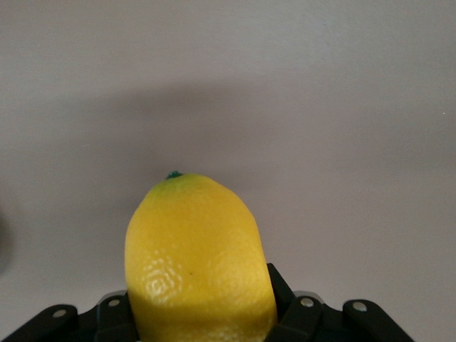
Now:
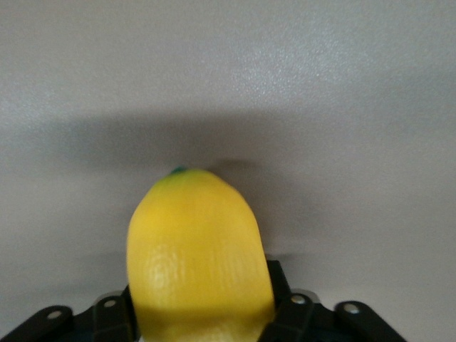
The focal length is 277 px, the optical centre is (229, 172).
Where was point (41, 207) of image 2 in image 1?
[186, 143]
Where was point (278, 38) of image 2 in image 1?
[290, 71]
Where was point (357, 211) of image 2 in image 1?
[322, 142]
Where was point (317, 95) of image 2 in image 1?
[305, 94]
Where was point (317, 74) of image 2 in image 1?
[305, 85]
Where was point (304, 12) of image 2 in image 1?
[301, 61]
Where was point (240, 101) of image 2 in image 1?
[274, 96]
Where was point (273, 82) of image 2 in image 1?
[288, 88]
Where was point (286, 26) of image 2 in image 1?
[293, 66]
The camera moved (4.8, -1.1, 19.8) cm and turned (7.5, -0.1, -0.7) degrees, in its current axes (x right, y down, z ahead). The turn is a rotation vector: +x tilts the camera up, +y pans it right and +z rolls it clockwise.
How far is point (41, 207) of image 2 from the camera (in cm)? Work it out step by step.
In image 1: (186, 143)
Lens distortion: small
With the camera's turn undone = (186, 143) rotated by (-7.5, 0.1, 0.7) degrees = (187, 179)
Shift in x = 187 - 41 = 146 px
Pixels from centre = 187 - 229 = -42 px
Depth = (focal length * move right - pixels from centre * move ahead) / shift = (277 * 4.8 - (-42) * 19.8) / 146 = (1329.6 - (-831.6)) / 146 = 2161.2 / 146 = 14.8 cm
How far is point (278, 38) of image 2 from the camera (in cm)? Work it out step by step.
In image 1: (290, 71)
Lens distortion: small
With the camera's turn undone = (290, 71) rotated by (-7.5, 0.1, 0.7) degrees = (289, 111)
Shift in y = 111 - 38 = 73 px
Pixels from centre = 111 - 172 = -61 px
Depth = (focal length * move down - pixels from centre * move ahead) / shift = (277 * (-1.1) - (-61) * 19.8) / 73 = (-304.7 - (-1207.8)) / 73 = 903.1 / 73 = 12.4 cm
